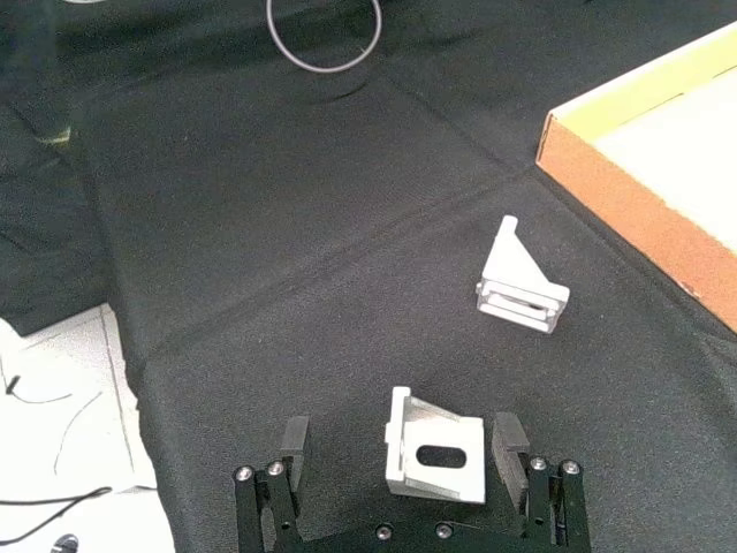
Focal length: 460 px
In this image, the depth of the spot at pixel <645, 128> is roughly 0.31m.
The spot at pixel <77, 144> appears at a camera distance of 0.35m.
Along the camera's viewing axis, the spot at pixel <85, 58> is 0.41m out.
